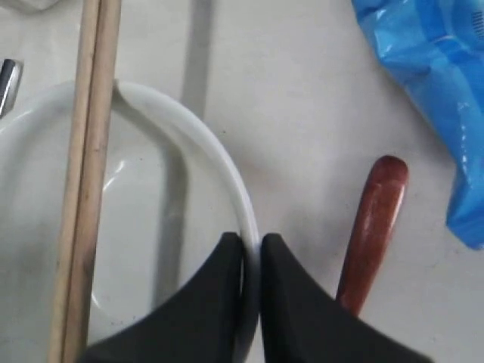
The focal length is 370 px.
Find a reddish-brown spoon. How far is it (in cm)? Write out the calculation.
Position in the image: (374, 219)
Edges: (353, 229), (389, 240)
Size in pixels = sqrt((389 - 353)**2 + (240 - 229)**2) = 38 px
Physical size ~ 1.4 cm
Depth = focal length * physical size / size in pixels = 370 * 1.4 / 38 = 13.6 cm
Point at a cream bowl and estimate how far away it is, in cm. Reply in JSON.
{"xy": [204, 144], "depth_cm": 13.1}
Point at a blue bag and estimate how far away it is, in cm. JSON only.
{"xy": [431, 98], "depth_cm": 11.1}
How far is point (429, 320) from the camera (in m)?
0.15
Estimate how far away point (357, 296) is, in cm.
14.7
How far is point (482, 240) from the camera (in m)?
0.10
